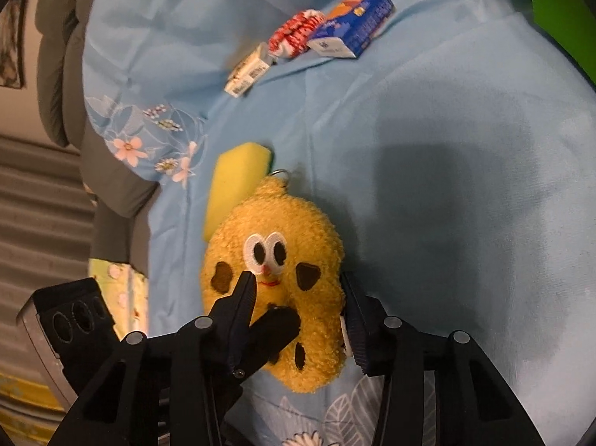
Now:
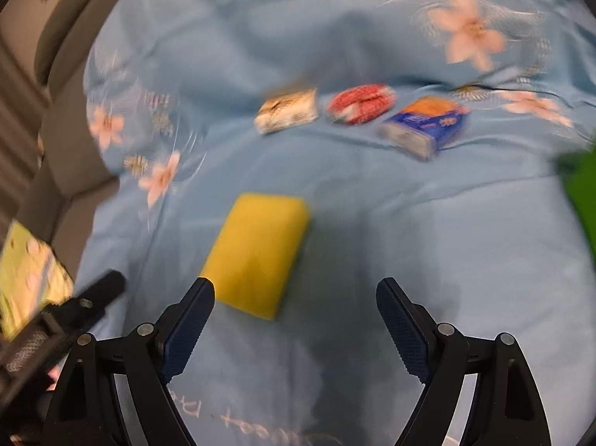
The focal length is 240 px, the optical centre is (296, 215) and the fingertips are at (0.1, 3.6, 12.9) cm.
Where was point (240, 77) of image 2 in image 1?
[198, 63]
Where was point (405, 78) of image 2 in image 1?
out of view
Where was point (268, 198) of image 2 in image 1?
[232, 150]
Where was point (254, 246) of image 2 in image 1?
[227, 193]
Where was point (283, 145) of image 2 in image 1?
[254, 99]
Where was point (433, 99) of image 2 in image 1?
out of view
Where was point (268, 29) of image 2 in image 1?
[194, 18]
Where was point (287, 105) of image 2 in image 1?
[243, 66]
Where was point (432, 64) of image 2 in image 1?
out of view
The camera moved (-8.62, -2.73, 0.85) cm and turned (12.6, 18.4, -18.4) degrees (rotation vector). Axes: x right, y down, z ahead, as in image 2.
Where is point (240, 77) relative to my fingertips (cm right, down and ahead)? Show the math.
In image 1: (198, 63)
Lens distortion: large, but it mostly cancels out here
Corrected for the turn = (198, 63) rotated by (-12.6, -18.4, 18.4) degrees = (165, 76)
Disparity in x = 165 − 240 = -75 px
Pixels from centre = 165 − 296 = -131 px
Depth = (focal length × move right − pixels from centre × move ahead) / disparity = (240 × (-8.62) − (-131) × 0.85) / (-75) = (-2068.8 − (-111.35)) / (-75) = -1957.45 / (-75) = 26.1 cm
Right of the camera ≈ -7.0 cm
Down from the camera ≈ -17.4 cm
Offset = (right, down, depth) − fingertips = (-7.0, -17.4, 26.1) − (0.1, 3.6, 12.9) = (-7.1, -21.0, 13.2) cm
If I closed now, would that point be between the fingertips? no
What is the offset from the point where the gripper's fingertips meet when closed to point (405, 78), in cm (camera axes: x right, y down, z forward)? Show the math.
In image 1: out of view, so can't triangulate
Depth ≈ 22.1 cm
Right of the camera ≈ 12.5 cm
Down from the camera ≈ -15.6 cm
Offset = (right, down, depth) − fingertips = (12.5, -15.6, 22.1) − (0.1, 3.6, 12.9) = (12.4, -19.2, 9.2) cm
If I closed now, would that point be between the fingertips? no
